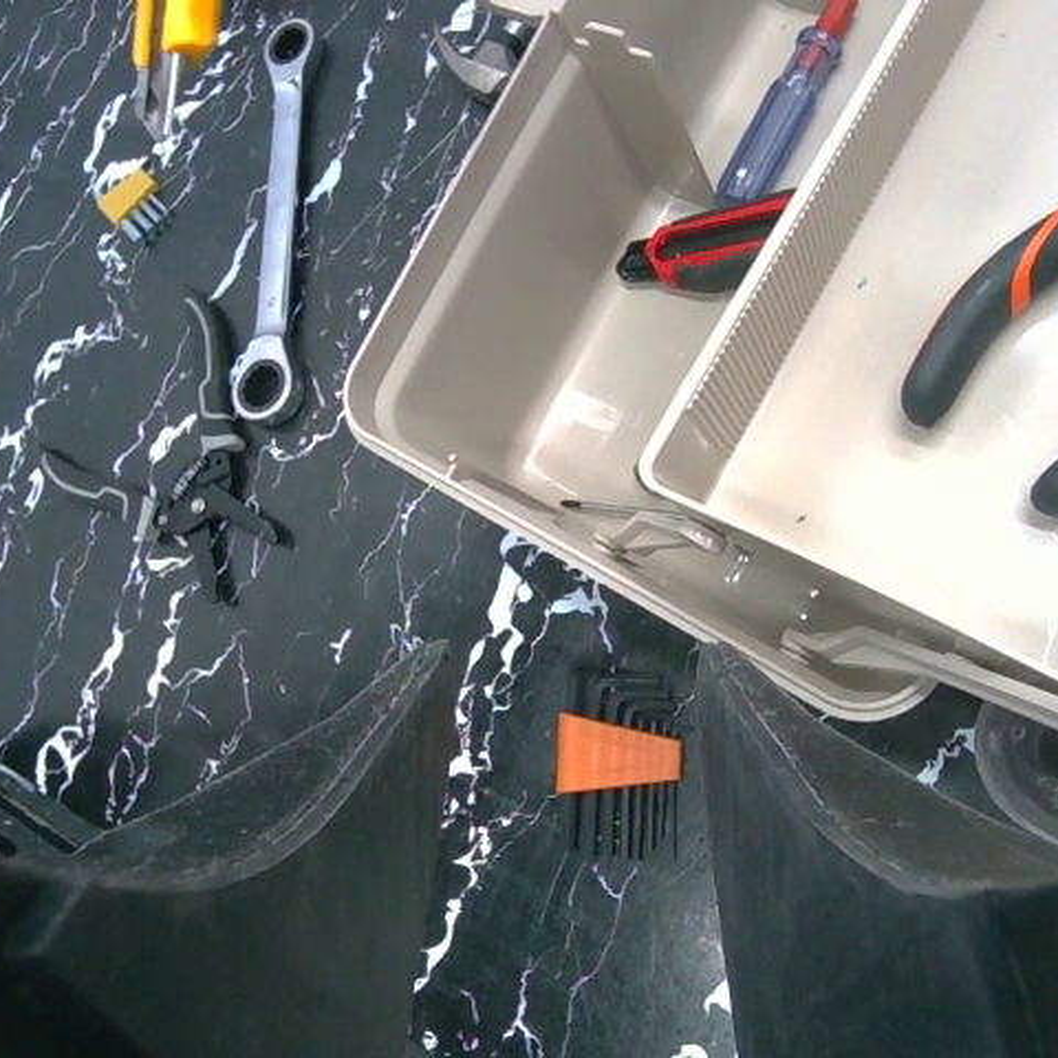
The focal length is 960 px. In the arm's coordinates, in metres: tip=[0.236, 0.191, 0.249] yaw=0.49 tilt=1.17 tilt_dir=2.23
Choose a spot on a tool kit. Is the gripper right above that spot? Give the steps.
Tool kit: at (688, 435)
Going straight down, the gripper lands at: (778, 735)
Offset right in the image ~ 0.008 m, after correcting for the viewing angle (in raw pixels, the point is left of the landing spot)
Offset up in the image ~ 0.062 m
Image right, in the arm's axes = (cos(yaw), sin(yaw)) = (cos(0.49), sin(0.49)) = (0.882, 0.471)
Image up, in the arm's axes = (-sin(yaw), cos(yaw)) = (-0.471, 0.882)
Move = offset right * image right + offset up * image up = 0.008 * (0.882, 0.471) + 0.062 * (-0.471, 0.882) = (-0.022, 0.058) m
Target = tip + move = (0.236, 0.191) + (-0.022, 0.058) = (0.214, 0.249) m
Length of the move = sqrt((-0.022)**2 + 0.058**2) = 0.062 m
Lined up (within 0.02 m)? 0.062 >= 0.02, so no
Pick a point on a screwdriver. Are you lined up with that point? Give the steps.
Screwdriver: at (785, 109)
Going straight down, the gripper lands at: (778, 735)
Offset right in the image ~ 0.023 m
Offset up in the image ~ 0.253 m
Image right, in the arm's axes = (cos(yaw), sin(yaw)) = (cos(0.49), sin(0.49)) = (0.882, 0.471)
Image up, in the arm's axes = (-sin(yaw), cos(yaw)) = (-0.471, 0.882)
Move = offset right * image right + offset up * image up = 0.023 * (0.882, 0.471) + 0.253 * (-0.471, 0.882) = (-0.099, 0.234) m
Target = tip + move = (0.236, 0.191) + (-0.099, 0.234) = (0.137, 0.425) m
Length of the move = sqrt((-0.099)**2 + 0.234**2) = 0.254 m
Lined up (within 0.02 m)? 0.254 >= 0.02, so no
